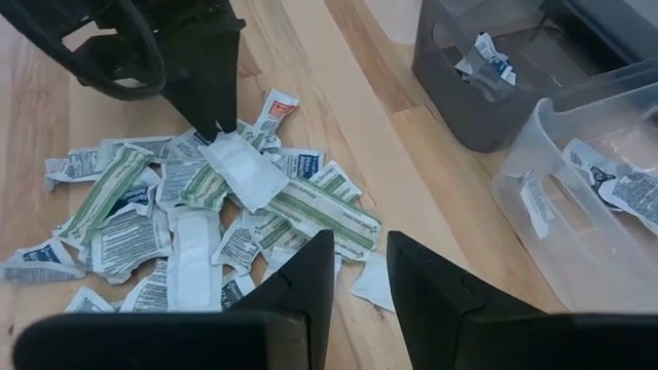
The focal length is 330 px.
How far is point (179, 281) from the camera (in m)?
0.212
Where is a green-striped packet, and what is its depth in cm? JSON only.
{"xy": [131, 158], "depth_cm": 25.7}
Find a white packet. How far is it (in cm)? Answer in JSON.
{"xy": [257, 181], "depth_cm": 24.5}
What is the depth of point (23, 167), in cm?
25.9
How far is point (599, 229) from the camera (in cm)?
17.4
